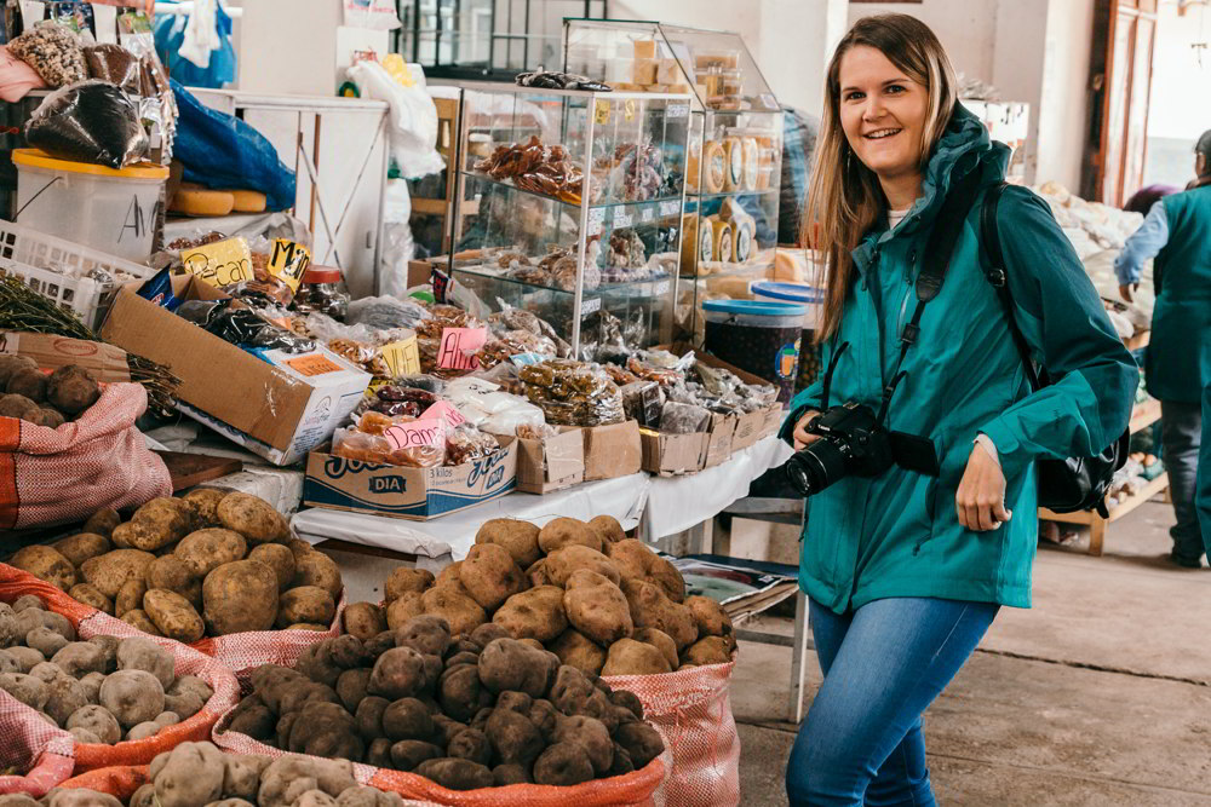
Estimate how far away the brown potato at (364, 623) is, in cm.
229.3
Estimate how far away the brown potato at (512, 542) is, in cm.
248.2
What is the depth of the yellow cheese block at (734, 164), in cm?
532.8
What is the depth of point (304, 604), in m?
2.387
